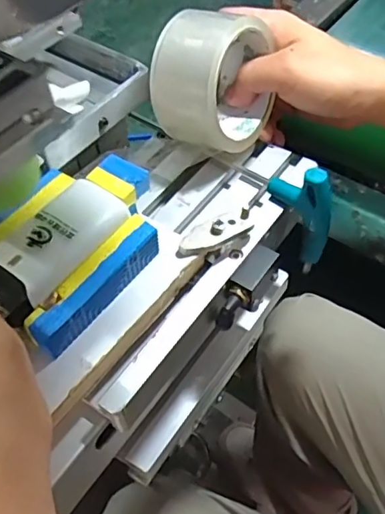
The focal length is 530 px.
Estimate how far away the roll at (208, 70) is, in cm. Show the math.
Edge pixels: (213, 11), (214, 149)
True span: about 9.9 cm
Span in pixels = sqrt((214 - 213)^2 + (149 - 11)^2) = 138 px
Distance from the camera = focal length * true span / span in pixels = 530 * 9.9 / 138 = 38.0 cm
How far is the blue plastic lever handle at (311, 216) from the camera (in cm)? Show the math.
Edge pixels: (269, 179), (309, 270)
True span: about 7.2 cm
Span in pixels = sqrt((309 - 269)^2 + (270 - 179)^2) = 99 px
Distance from the camera = focal length * true span / span in pixels = 530 * 7.2 / 99 = 38.5 cm
